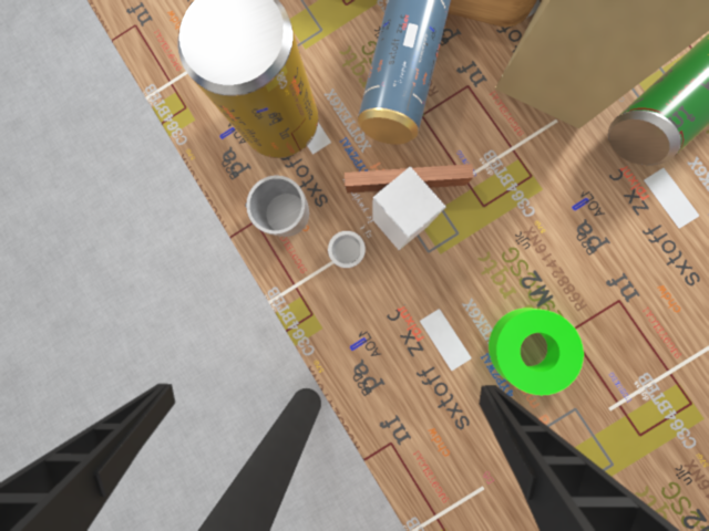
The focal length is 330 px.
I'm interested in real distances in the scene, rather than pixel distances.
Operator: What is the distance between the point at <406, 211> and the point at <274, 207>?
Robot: 13.8 cm
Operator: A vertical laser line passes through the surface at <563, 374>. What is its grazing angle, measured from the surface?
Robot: 90°
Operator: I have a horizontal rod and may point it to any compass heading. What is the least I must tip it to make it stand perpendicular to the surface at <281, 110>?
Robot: 0°
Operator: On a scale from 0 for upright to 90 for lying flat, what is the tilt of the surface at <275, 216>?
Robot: 90°
